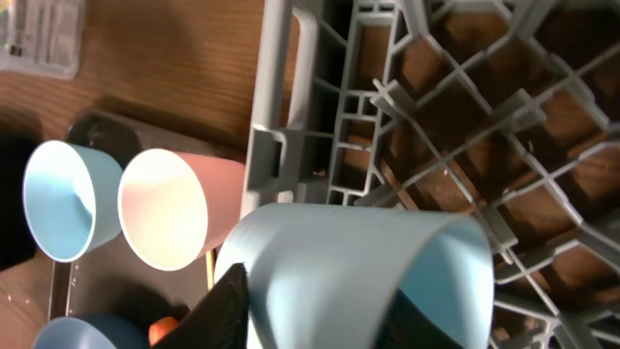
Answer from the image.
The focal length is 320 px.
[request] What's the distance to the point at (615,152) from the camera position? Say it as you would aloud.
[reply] Seventeen centimetres.
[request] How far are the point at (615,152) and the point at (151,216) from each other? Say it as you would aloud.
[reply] Twenty-eight centimetres.
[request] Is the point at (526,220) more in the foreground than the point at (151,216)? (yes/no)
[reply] Yes.
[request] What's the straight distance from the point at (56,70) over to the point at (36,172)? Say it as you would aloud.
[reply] Eleven centimetres.
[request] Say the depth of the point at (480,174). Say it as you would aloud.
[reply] Twenty centimetres.
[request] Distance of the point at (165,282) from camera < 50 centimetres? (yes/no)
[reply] Yes.
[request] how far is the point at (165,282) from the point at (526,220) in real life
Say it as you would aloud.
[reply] Thirty-one centimetres.
